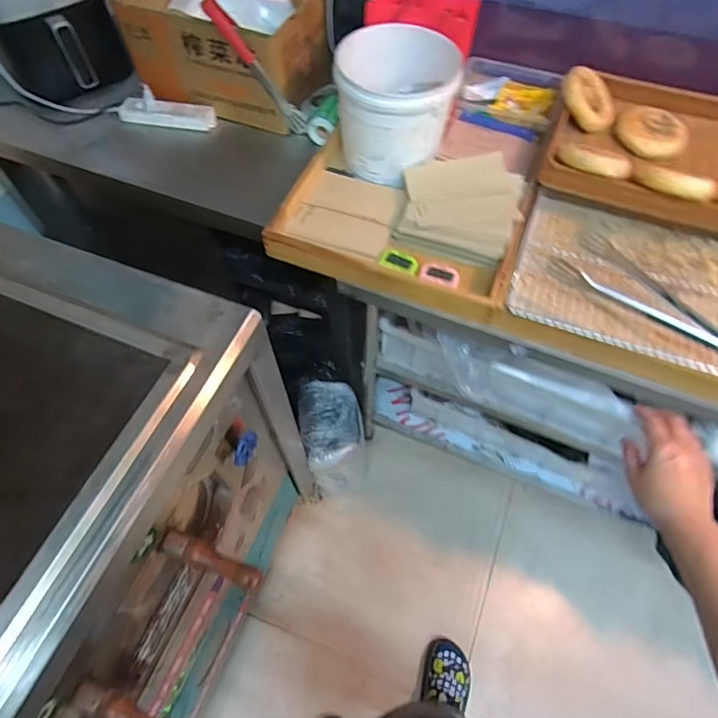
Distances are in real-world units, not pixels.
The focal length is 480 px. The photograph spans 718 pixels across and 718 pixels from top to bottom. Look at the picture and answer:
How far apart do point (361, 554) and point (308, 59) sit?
48.25 inches

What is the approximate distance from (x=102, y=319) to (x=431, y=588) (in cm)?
109.4

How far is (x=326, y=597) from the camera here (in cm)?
130.8

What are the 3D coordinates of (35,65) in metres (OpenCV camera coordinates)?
(-0.685, -0.623, 1.022)

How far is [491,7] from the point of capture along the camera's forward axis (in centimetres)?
115.8

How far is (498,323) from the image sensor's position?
761 mm

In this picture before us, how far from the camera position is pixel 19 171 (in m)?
1.243

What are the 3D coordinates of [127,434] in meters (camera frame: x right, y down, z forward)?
(-0.266, 0.087, 0.554)

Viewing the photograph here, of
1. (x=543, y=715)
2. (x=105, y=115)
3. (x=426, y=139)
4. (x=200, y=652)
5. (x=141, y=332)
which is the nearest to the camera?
(x=141, y=332)

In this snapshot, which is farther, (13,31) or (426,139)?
(13,31)

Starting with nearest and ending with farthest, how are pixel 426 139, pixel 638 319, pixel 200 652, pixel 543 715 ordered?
pixel 638 319
pixel 426 139
pixel 200 652
pixel 543 715

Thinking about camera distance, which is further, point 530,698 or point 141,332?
point 530,698

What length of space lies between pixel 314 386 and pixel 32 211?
3.066 feet

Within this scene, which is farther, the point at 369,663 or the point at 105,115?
the point at 369,663

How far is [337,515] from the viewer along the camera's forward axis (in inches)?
54.46

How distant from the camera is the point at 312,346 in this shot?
4.875 ft

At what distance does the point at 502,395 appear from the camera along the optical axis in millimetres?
1062

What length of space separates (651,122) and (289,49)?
70.4 centimetres

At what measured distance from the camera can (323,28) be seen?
39.39 inches

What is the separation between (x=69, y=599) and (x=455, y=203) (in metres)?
0.773

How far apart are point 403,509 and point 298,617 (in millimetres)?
403

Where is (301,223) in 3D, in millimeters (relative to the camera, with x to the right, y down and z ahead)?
(-103, -243, 865)

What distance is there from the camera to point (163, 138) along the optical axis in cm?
104.6
